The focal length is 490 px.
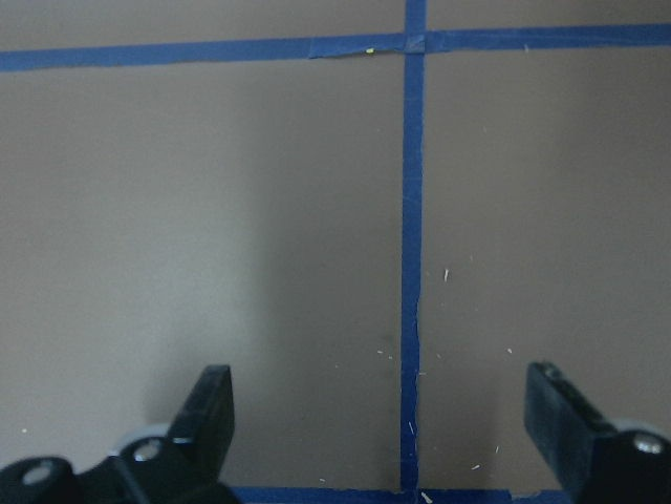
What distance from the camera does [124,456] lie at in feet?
0.32

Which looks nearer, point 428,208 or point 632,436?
point 632,436

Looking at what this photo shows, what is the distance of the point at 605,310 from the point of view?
0.813 feet

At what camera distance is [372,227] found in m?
0.25

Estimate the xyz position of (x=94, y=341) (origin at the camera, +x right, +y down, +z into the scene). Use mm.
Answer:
(-136, 50, 267)

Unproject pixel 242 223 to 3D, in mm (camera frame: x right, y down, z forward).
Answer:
(-52, -14, 253)

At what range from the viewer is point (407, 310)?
25.4cm

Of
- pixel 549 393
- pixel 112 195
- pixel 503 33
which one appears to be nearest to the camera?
pixel 549 393

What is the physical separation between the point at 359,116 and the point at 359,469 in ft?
0.62

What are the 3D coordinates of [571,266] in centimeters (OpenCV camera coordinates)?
(11.4, 0.8, 24.6)

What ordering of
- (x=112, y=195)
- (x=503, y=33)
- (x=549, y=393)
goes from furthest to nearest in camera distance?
(x=112, y=195), (x=503, y=33), (x=549, y=393)

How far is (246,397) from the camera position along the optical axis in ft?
0.87

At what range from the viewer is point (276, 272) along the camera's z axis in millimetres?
256

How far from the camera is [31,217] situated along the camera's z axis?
10.22 inches

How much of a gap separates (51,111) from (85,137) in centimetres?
2.1

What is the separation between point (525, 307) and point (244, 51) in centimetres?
19.0

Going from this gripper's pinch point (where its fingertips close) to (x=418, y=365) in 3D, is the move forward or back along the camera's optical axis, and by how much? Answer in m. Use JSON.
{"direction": "forward", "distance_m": 0.099}

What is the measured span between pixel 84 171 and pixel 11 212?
0.156 feet

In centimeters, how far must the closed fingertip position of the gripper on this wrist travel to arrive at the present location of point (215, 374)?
5.3

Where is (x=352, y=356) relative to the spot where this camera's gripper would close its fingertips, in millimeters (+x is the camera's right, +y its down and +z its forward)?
(-7, 17, 100)

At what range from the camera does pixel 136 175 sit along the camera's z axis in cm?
25.3

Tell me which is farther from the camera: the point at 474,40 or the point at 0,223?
the point at 0,223

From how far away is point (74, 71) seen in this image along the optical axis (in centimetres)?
24.7

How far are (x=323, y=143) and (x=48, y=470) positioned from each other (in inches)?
7.28

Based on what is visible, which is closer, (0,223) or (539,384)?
(539,384)

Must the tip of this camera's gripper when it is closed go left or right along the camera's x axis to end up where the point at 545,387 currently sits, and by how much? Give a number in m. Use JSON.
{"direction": "right", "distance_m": 0.041}

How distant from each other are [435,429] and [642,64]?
0.682 feet
